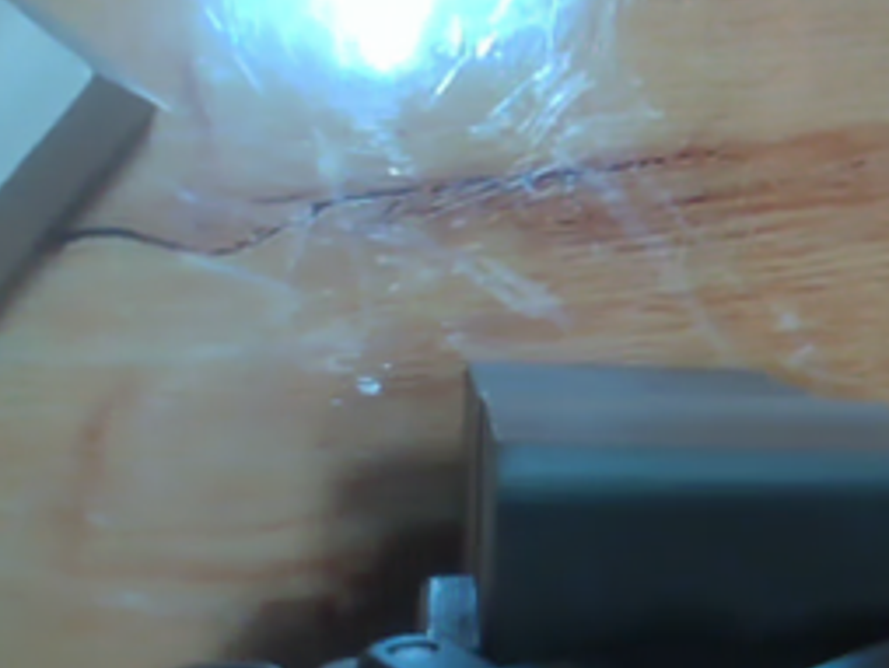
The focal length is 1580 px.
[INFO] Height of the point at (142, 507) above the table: 0 mm
